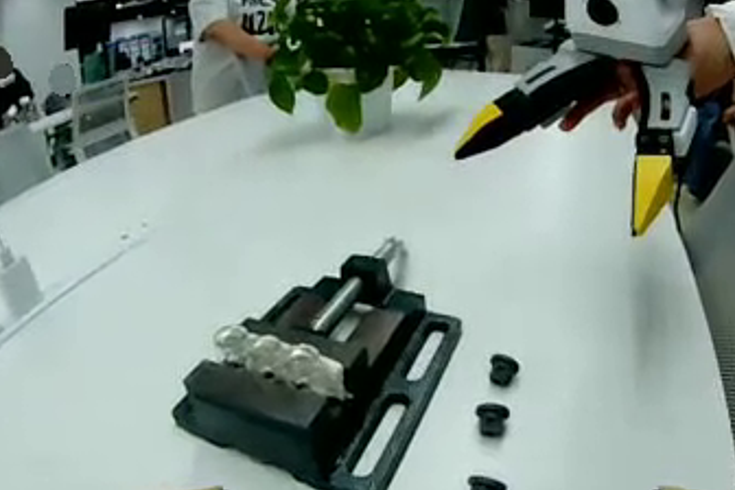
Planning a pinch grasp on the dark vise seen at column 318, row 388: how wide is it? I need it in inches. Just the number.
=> 4.5
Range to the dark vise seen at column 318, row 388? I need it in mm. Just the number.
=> 221
